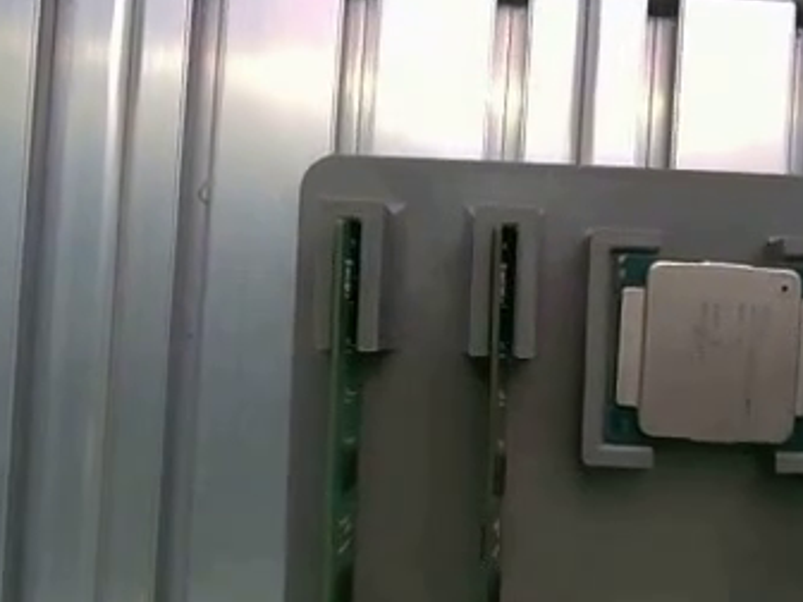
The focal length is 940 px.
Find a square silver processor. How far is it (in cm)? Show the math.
Pixel: (720, 321)
Edge pixels: (715, 440), (725, 263)
Size in the image = √((725 - 715)² + (440 - 263)²) = 177 px
Physical size ≈ 4.3 cm
Distance from the camera = focal length × physical size / size in the image = 940 × 4.3 / 177 = 22.8 cm
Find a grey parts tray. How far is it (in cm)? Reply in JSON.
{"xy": [751, 574], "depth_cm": 24.0}
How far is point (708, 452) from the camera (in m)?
0.240
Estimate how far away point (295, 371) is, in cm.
24.0
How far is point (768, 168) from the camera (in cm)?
24.9
